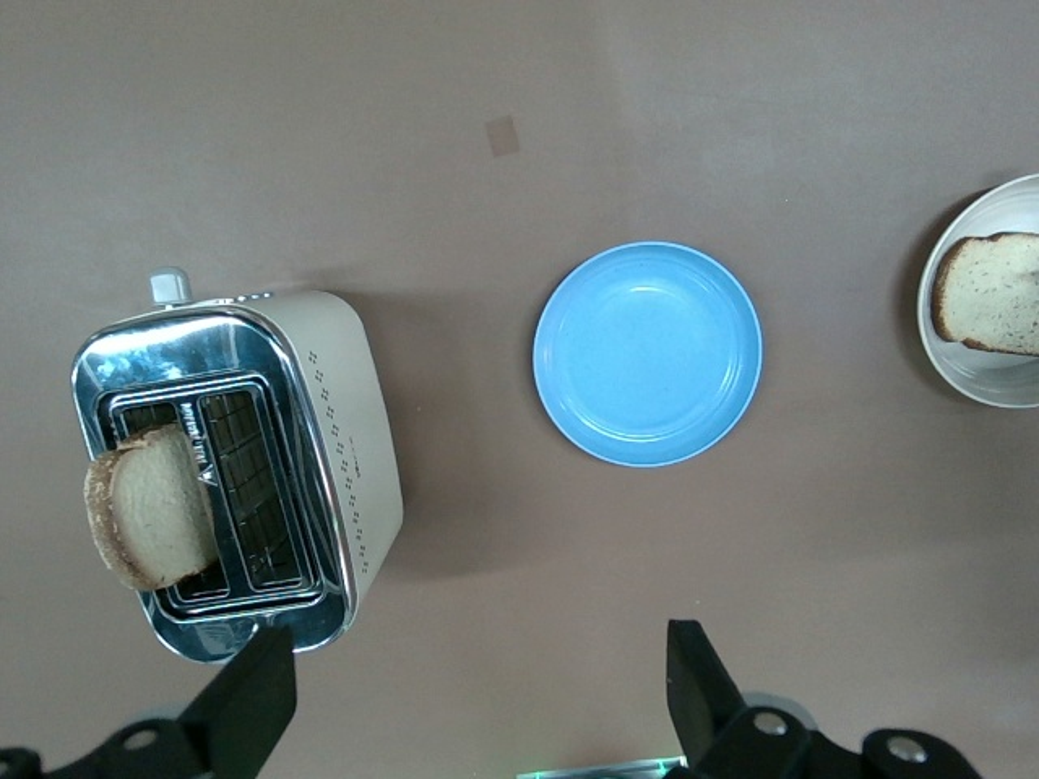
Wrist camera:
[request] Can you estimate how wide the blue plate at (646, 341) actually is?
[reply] ~0.198 metres
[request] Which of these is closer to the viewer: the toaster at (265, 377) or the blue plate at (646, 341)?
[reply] the toaster
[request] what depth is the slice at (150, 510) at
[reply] ~0.392 metres
